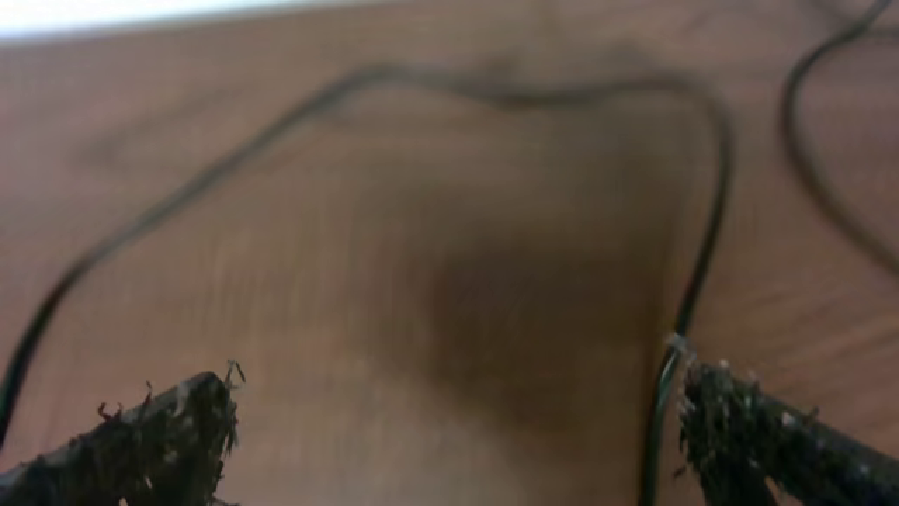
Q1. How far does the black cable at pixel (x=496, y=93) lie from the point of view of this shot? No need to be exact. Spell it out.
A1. twenty-six centimetres

